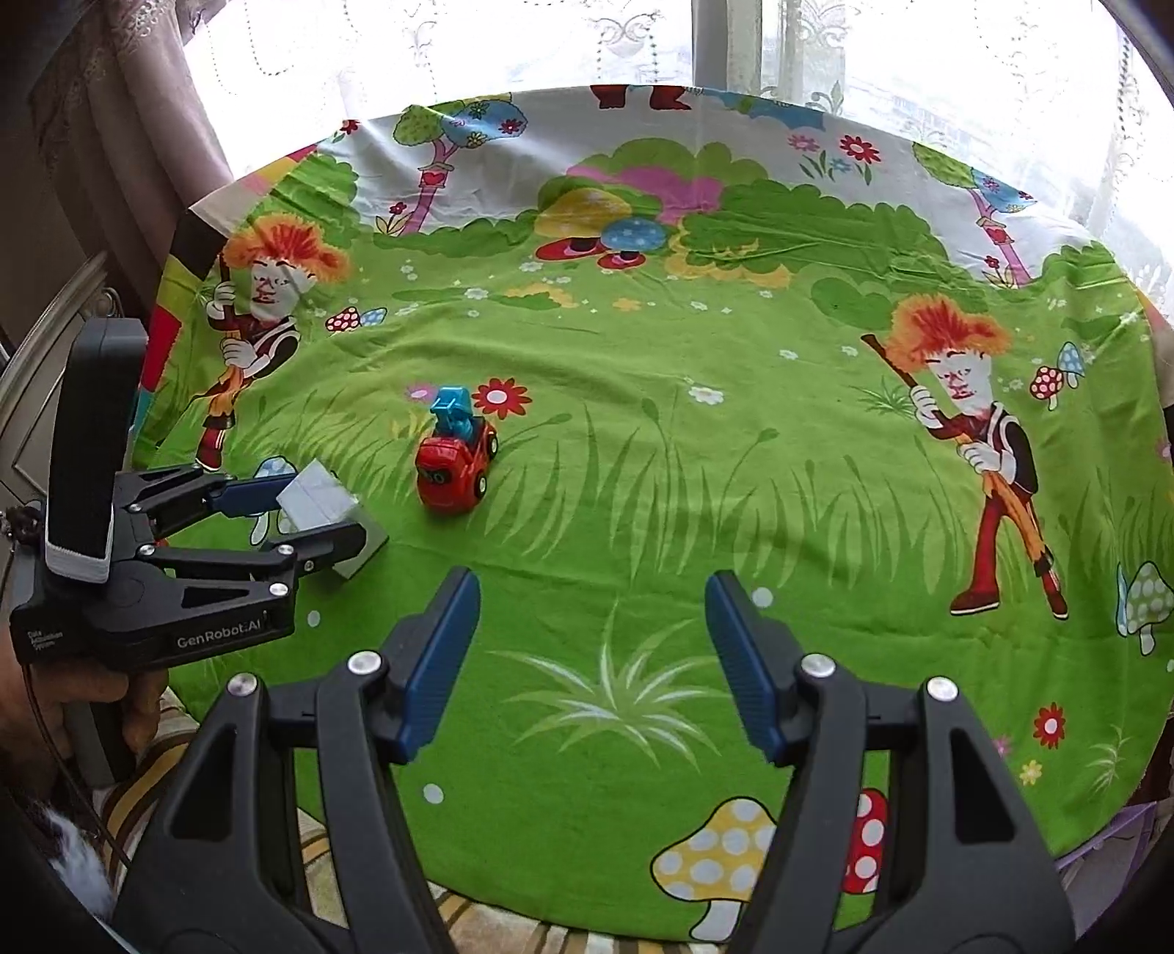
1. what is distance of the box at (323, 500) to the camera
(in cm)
19.1 cm
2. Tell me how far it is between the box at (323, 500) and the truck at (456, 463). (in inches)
2.8 in
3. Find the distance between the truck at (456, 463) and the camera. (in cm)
21.2 cm
